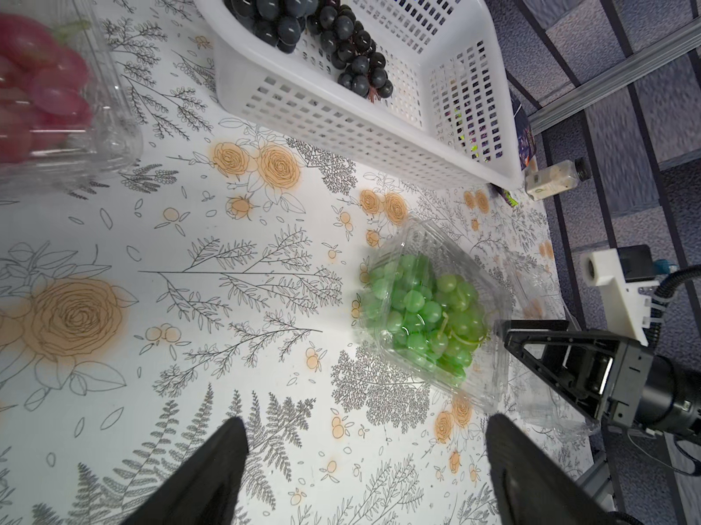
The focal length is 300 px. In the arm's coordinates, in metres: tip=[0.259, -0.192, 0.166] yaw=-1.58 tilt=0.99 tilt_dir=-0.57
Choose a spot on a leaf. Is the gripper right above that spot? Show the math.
Leaf: at (100, 374)
Going straight down, the gripper lands at: (227, 394)
Gap right in the picture: about -0.071 m
Gap up in the picture: about 0.014 m
Picture right, in the arm's axes = (cos(yaw), sin(yaw)) = (cos(-1.58), sin(-1.58)) = (-0.009, -1.000)
Picture up, in the arm's axes = (-sin(yaw), cos(yaw)) = (1.000, -0.009)
Move = gap right * picture right + gap up * picture up = -0.071 * (-0.009, -1.000) + 0.014 * (1.000, -0.009) = (0.015, 0.071) m
Target = tip + move = (0.259, -0.192) + (0.015, 0.071) = (0.274, -0.121) m
Length of the move = sqrt(0.015^2 + 0.071^2) = 0.073 m
Lined up (within 0.02 m)? 0.073 >= 0.02, so no
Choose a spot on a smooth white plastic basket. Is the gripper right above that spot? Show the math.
Smooth white plastic basket: at (441, 110)
Going straight down, the gripper lands at: (227, 394)
Gap right in the picture: about 0.230 m
Gap up in the picture: about 0.335 m
Picture right, in the arm's axes = (cos(yaw), sin(yaw)) = (cos(-1.58), sin(-1.58)) = (-0.009, -1.000)
Picture up, in the arm's axes = (-sin(yaw), cos(yaw)) = (1.000, -0.009)
Move = gap right * picture right + gap up * picture up = 0.230 * (-0.009, -1.000) + 0.335 * (1.000, -0.009) = (0.333, -0.233) m
Target = tip + move = (0.259, -0.192) + (0.333, -0.233) = (0.592, -0.425) m
Length of the move = sqrt(0.333^2 + (-0.233)^2) = 0.406 m
Lined up (within 0.02 m)? 0.406 >= 0.02, so no
